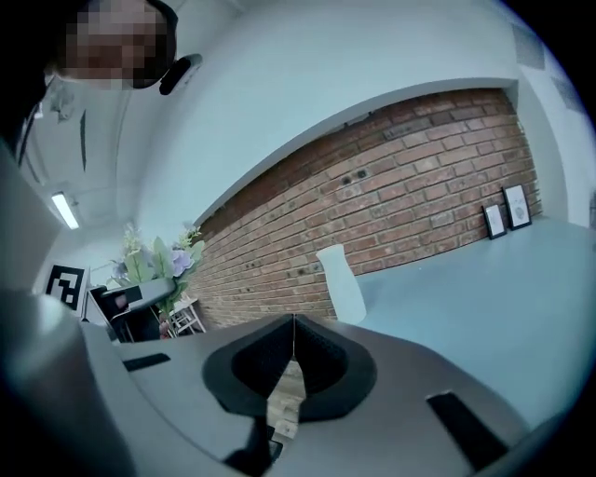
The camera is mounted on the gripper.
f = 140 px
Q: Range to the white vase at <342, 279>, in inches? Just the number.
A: 14.4
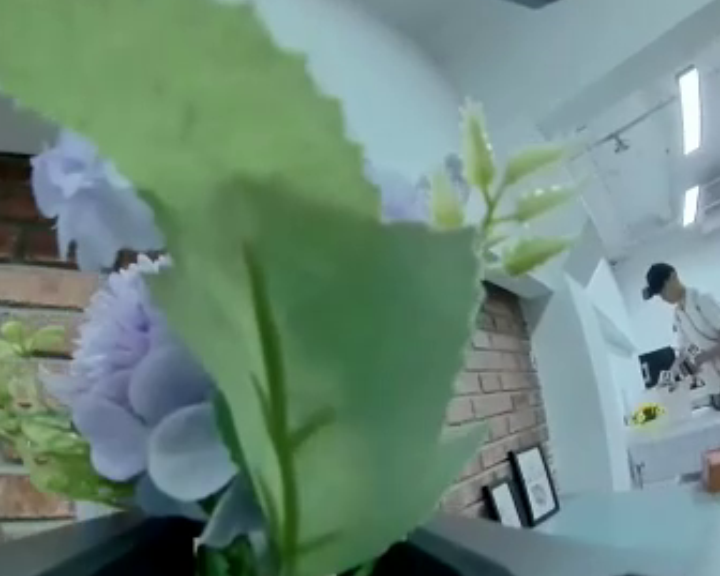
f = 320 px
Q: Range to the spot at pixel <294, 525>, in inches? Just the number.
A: 2.4
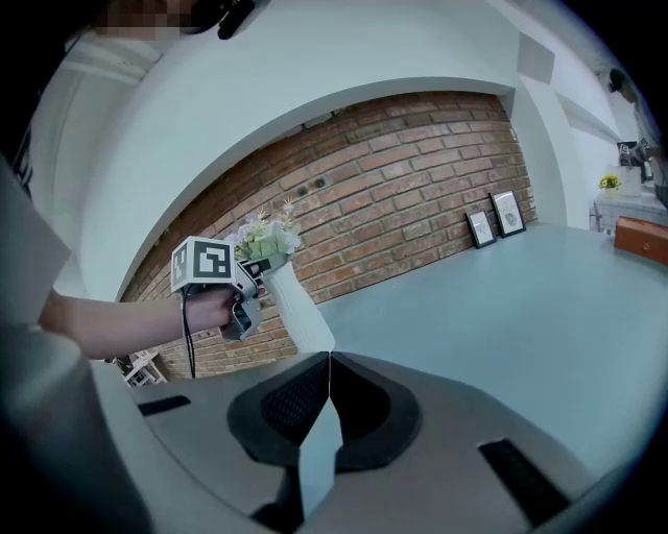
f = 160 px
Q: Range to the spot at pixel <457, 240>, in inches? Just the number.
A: 21.3
